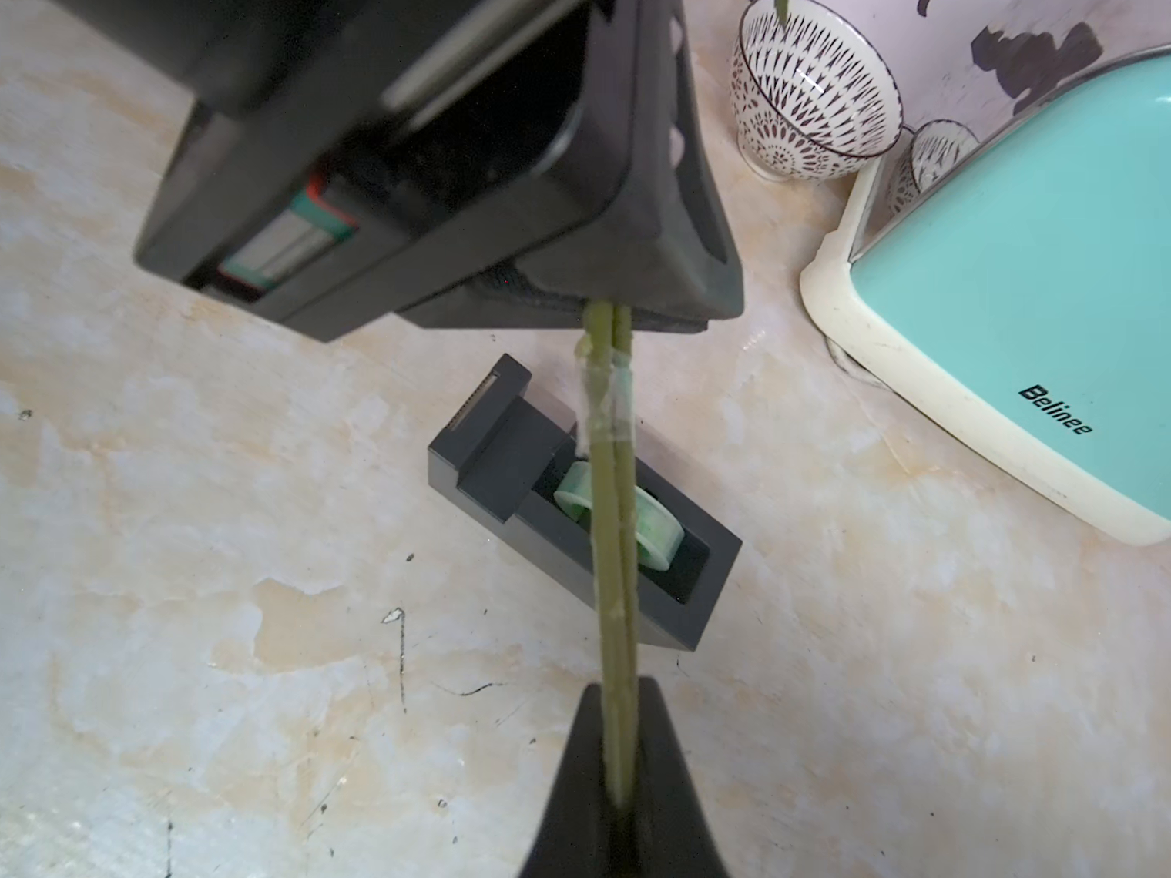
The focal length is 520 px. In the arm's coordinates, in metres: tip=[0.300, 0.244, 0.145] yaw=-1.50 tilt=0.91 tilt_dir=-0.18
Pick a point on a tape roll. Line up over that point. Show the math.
Tape roll: at (659, 533)
Spot straight below the gripper: (524, 680)
Error right in the picture ~ 0.033 m
Error up in the picture ~ 0.046 m
Picture right, in the arm's axes = (cos(yaw), sin(yaw)) = (cos(-1.50), sin(-1.50)) = (0.071, -0.997)
Picture up, in the arm's axes = (-sin(yaw), cos(yaw)) = (0.997, 0.071)
Move = error right * picture right + error up * picture up = 0.033 * (0.071, -0.997) + 0.046 * (0.997, 0.071) = (0.048, -0.030) m
Goal = tip + move = (0.300, 0.244) + (0.048, -0.030) = (0.348, 0.214) m
Length of the move = sqrt(0.048**2 + (-0.030)**2) = 0.057 m
Lined up to begin with (within 0.02 m)? 0.057 >= 0.02, so no
